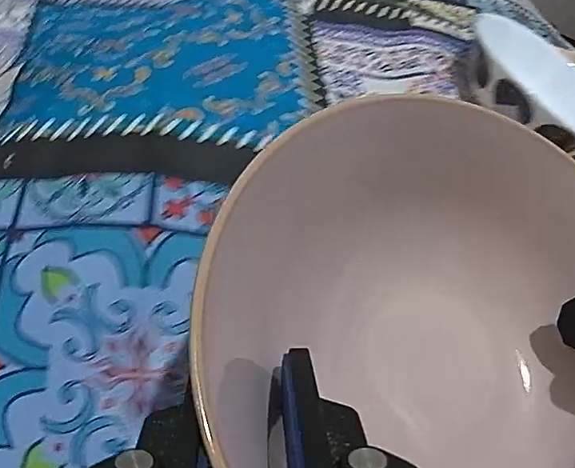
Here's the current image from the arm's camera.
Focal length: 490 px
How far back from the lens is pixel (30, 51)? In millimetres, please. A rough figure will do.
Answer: 352
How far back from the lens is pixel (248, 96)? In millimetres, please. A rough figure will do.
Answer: 271
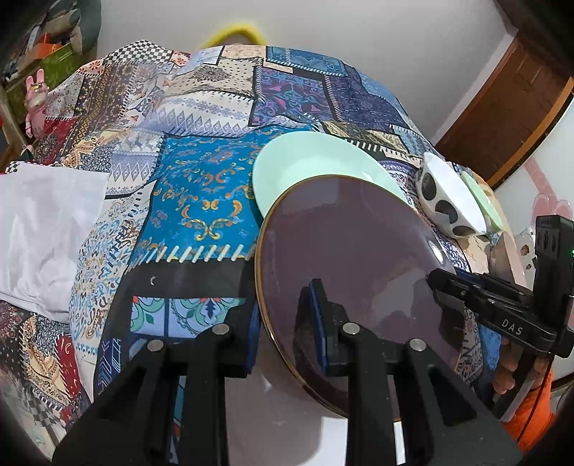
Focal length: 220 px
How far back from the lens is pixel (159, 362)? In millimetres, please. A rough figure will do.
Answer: 56
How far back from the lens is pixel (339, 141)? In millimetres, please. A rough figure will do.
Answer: 243
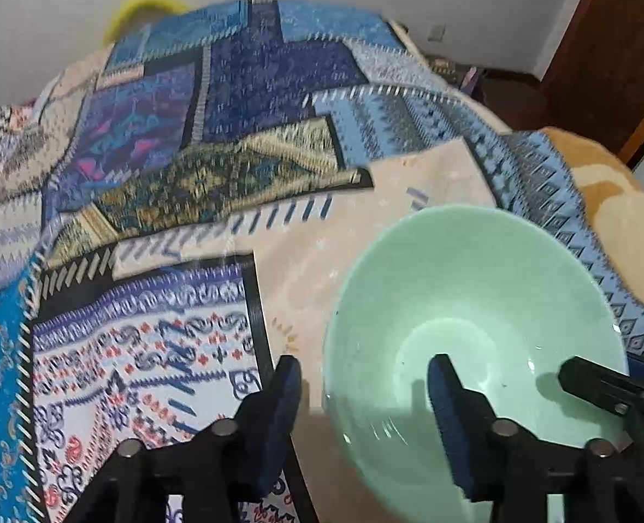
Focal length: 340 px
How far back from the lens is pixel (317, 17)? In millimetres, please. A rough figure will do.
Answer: 425
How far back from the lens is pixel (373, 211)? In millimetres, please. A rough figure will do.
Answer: 183
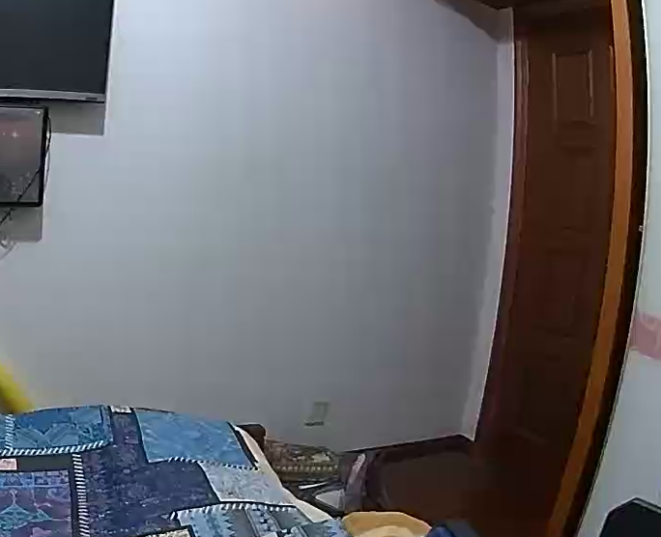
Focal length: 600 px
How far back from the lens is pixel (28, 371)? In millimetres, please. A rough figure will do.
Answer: 1535
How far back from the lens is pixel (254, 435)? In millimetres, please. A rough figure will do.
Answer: 1273
